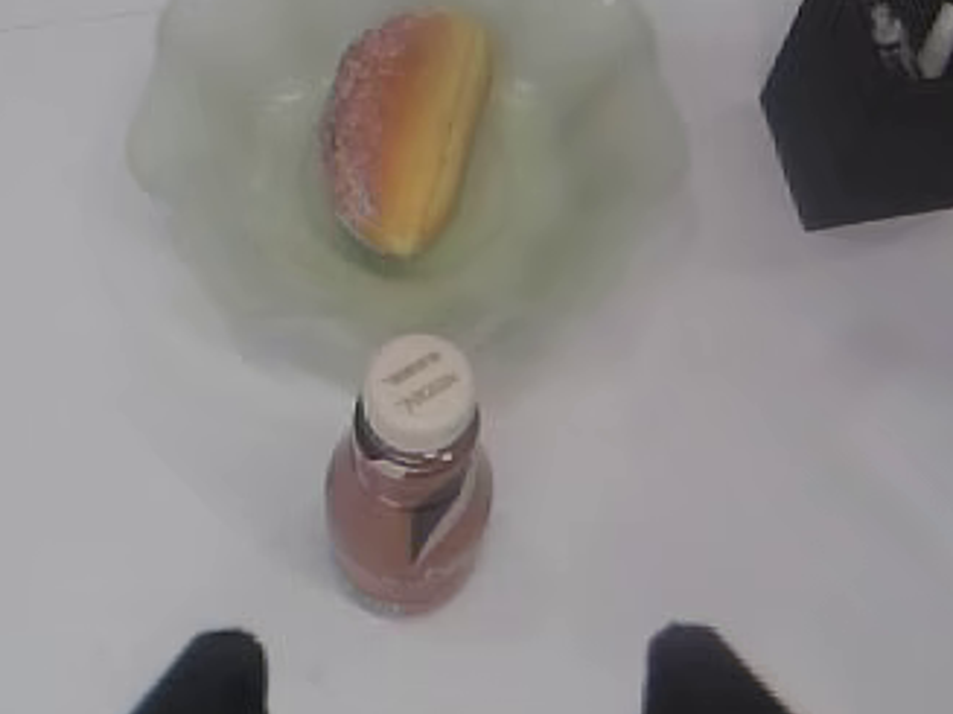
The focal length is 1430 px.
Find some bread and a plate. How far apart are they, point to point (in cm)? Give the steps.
Bread: at (412, 80), depth ≈ 56.6 cm
Plate: at (581, 141), depth ≈ 60.8 cm
Offset in the image plane ≈ 7.3 cm
Depth offset = 60.8 − 56.6 = 4.2 cm
Total distance = √(offset in the image plane² + depth offset²) = √(7.3² + 4.2²) = 8.4 cm
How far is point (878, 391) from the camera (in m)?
0.584
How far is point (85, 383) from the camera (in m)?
0.573
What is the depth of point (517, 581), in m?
0.546
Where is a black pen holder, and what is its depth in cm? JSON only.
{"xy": [878, 141], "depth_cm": 55.0}
